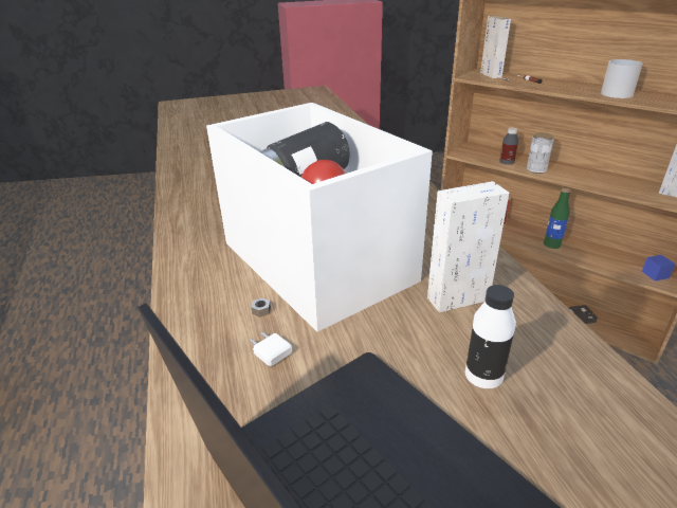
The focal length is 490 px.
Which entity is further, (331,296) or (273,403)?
(331,296)

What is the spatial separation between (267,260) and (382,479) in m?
0.379

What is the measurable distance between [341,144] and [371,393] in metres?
0.376

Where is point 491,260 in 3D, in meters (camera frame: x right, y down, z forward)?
(0.218, 0.010, 0.707)

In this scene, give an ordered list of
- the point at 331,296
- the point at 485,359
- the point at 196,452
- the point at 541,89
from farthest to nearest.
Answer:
the point at 541,89
the point at 331,296
the point at 485,359
the point at 196,452

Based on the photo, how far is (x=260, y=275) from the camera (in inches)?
31.99

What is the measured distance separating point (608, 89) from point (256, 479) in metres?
1.548

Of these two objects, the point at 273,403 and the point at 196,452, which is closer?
the point at 196,452

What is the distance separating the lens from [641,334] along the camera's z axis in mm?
1784

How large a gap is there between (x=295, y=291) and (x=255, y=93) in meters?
1.237

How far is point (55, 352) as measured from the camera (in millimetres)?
1782

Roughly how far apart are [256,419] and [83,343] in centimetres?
152.7

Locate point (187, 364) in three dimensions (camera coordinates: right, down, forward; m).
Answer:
(-0.107, 0.078, 0.349)

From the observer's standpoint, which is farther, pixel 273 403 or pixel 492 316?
pixel 273 403

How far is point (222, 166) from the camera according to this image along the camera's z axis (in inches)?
31.02

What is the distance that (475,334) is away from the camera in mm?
579

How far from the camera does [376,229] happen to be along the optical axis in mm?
677

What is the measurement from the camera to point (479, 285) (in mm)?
725

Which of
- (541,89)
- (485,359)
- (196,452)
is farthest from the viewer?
(541,89)

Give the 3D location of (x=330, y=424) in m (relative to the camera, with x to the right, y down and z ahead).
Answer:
(-0.009, 0.191, 0.552)

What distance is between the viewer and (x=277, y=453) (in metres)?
0.523

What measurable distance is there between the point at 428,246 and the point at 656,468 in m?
0.471

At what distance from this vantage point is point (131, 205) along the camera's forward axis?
108.27 inches
